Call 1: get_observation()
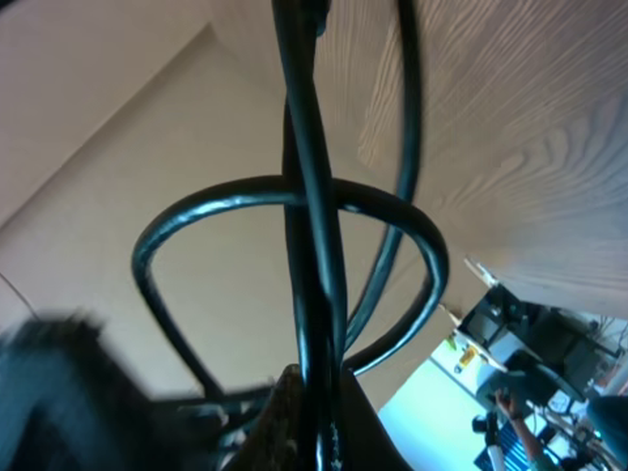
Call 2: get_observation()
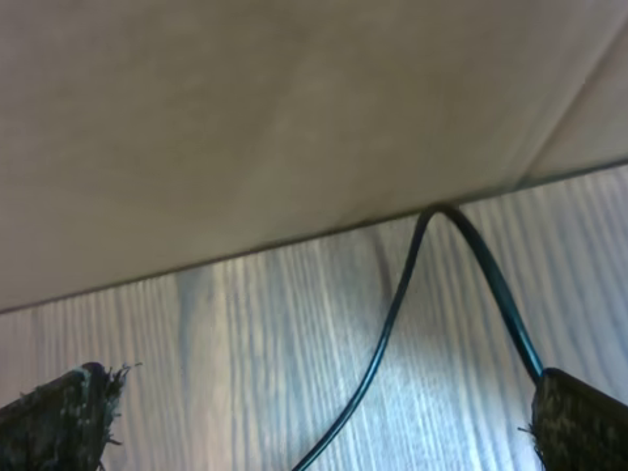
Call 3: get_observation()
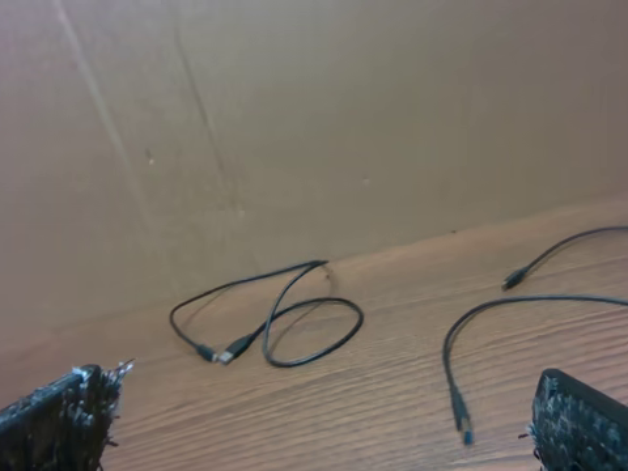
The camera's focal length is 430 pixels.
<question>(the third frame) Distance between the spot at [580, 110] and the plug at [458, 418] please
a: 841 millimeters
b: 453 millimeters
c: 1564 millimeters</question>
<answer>b</answer>
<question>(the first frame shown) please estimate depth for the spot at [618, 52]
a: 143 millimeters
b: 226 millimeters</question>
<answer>b</answer>
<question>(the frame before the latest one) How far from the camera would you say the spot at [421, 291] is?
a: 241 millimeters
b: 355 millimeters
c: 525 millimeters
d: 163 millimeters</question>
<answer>a</answer>
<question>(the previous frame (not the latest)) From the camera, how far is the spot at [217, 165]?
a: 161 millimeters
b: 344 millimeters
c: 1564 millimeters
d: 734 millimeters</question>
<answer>a</answer>
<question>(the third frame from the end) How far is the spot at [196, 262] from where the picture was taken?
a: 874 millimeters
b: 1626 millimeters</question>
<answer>a</answer>
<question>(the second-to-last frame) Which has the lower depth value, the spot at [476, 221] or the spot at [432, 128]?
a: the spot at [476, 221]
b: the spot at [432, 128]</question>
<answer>b</answer>
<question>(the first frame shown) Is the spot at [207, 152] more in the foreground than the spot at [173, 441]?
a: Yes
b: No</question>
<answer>b</answer>
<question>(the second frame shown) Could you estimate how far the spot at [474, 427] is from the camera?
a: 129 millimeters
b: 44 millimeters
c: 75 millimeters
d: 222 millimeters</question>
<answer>d</answer>
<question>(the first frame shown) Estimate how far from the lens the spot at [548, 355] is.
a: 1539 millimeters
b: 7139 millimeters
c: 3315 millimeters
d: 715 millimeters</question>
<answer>c</answer>
